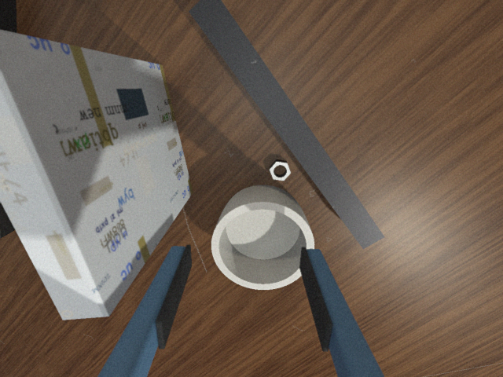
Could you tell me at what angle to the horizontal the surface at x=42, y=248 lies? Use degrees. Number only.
0
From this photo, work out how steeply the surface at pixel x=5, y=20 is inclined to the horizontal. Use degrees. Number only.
90
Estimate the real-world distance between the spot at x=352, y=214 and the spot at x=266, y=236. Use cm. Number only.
4.8
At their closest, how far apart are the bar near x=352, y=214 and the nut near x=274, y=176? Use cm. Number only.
0.6
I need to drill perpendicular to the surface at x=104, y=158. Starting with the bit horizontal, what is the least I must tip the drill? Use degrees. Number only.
0
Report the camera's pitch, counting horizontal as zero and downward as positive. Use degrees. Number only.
69
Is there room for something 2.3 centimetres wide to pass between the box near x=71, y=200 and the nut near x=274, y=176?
yes
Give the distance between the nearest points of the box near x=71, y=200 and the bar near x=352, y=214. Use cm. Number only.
2.6
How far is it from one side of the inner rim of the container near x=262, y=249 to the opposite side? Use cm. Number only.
4.3
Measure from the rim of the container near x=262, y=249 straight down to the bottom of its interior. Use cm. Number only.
2.0
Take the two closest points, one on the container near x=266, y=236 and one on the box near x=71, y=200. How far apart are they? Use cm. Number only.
1.8
